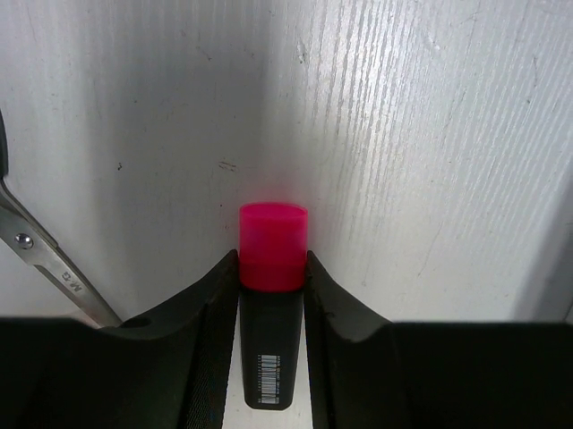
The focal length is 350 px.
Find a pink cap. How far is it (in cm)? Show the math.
Pixel: (273, 255)
Endpoints: (273, 202), (273, 291)
Apparent size = 291 − 202 = 89 px
Physical size ≈ 3.4 cm
Depth = focal length × physical size ÷ apparent size = 350 × 3.4 ÷ 89 = 13.4 cm
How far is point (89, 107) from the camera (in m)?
0.12
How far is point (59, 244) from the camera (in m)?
0.15
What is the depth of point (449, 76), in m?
0.12
